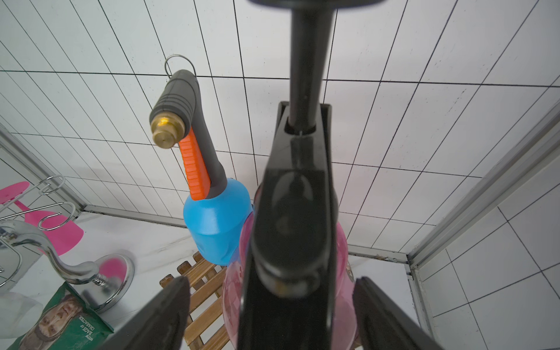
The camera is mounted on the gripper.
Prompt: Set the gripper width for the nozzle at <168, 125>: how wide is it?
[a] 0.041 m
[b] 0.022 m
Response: b

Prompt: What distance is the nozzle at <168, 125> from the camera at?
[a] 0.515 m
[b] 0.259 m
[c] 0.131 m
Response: c

